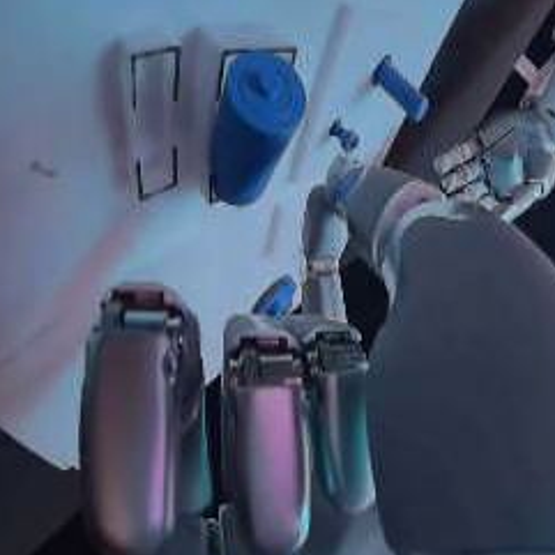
Query: How far does the camera sit from the cylinder seen at (254, 123)? Answer absent if you can't see it.
Result: Approximately 125 mm
Query: Is it more than 300 mm from the camera to the spot at pixel (146, 256)? True or false?
Result: False
